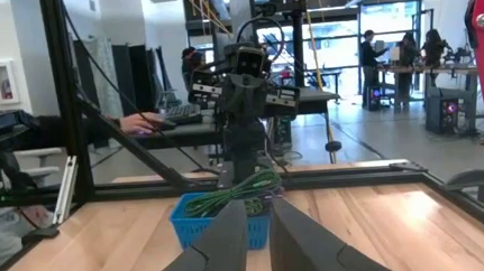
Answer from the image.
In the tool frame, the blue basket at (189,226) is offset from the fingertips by 6 centimeters to the left, 23 centimeters down and 36 centimeters forward.
